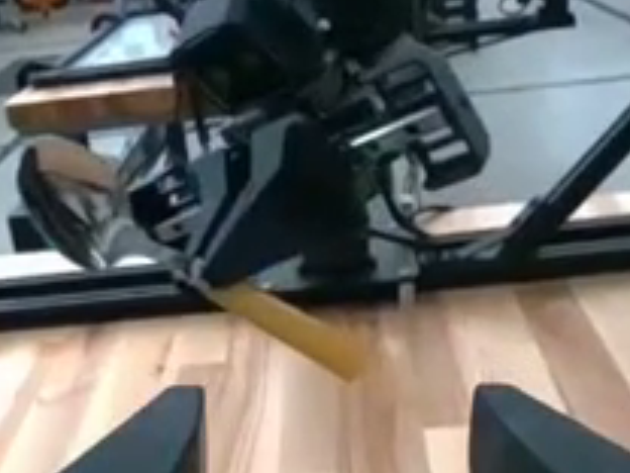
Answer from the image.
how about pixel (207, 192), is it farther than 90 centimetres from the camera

no

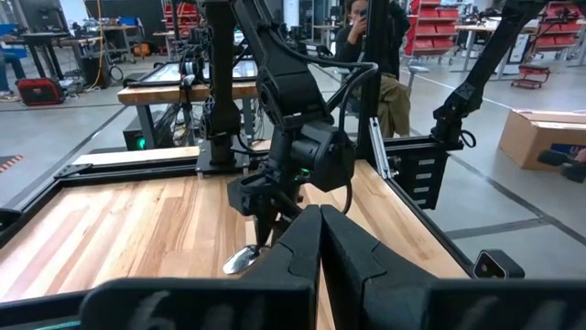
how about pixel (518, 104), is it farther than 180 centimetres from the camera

yes

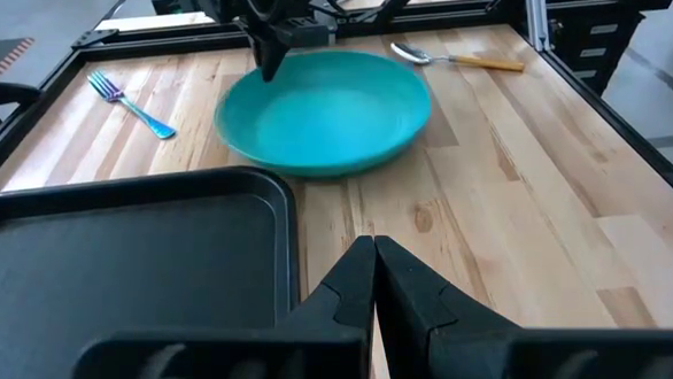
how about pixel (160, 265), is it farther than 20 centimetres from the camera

yes

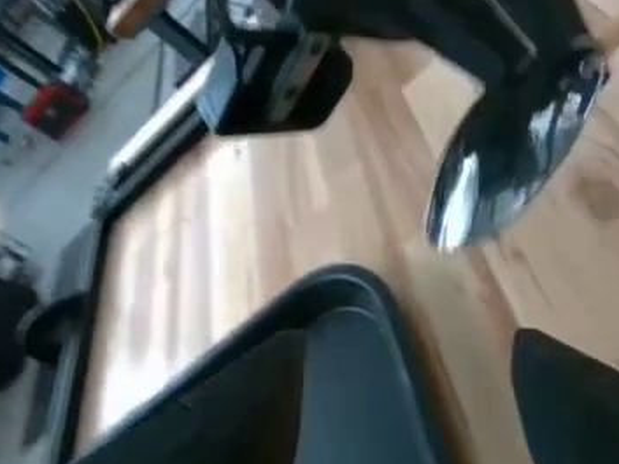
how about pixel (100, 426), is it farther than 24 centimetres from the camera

yes

